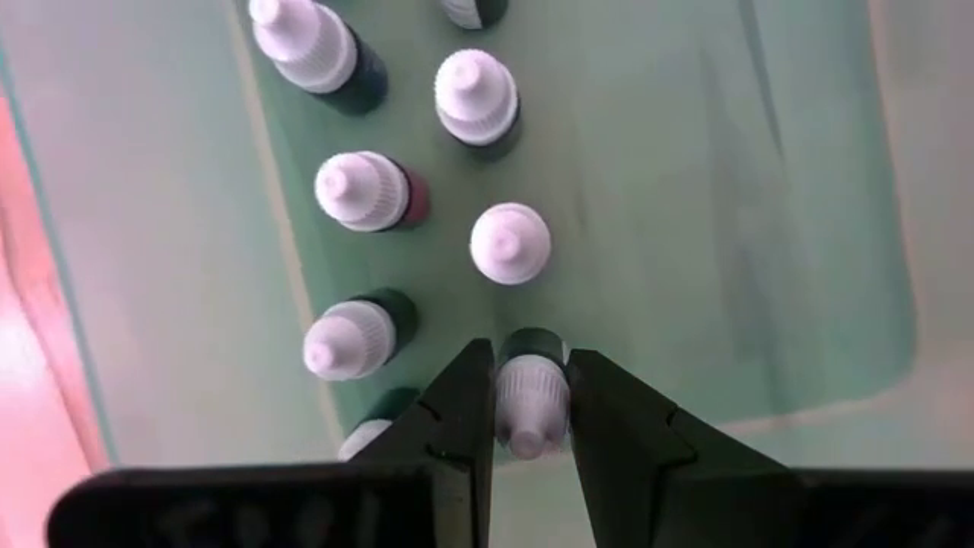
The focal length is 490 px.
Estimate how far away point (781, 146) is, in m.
0.132
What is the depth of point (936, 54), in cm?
12.7
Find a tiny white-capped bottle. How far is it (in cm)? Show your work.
Pixel: (362, 329)
Edge pixels: (344, 302), (377, 369)
Apparent size = √((377 − 344)² + (369 − 302)²) = 75 px
Real size ≈ 1.7 cm
Distance = focal length × real size ÷ apparent size = 490 × 1.7 ÷ 75 = 11.1 cm
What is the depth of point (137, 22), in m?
0.143
